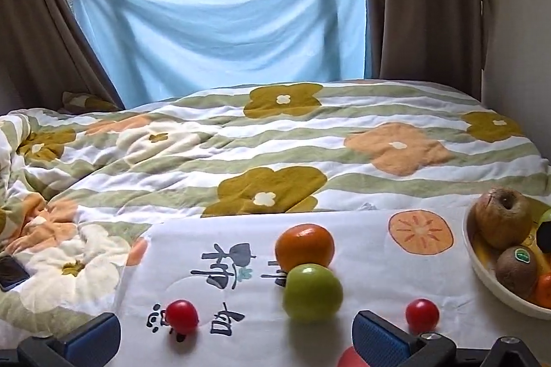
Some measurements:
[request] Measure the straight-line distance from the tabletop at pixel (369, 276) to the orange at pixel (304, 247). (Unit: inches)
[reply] about 3.2 inches
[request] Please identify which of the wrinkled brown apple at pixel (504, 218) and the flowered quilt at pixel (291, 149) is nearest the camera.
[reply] the wrinkled brown apple
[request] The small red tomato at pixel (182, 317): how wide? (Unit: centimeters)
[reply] about 3.5 centimeters
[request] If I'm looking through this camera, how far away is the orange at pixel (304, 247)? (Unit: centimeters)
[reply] about 35.8 centimeters
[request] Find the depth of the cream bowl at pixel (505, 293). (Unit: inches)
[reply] about 10.8 inches
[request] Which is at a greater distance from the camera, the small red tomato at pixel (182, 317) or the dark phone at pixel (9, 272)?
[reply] the dark phone
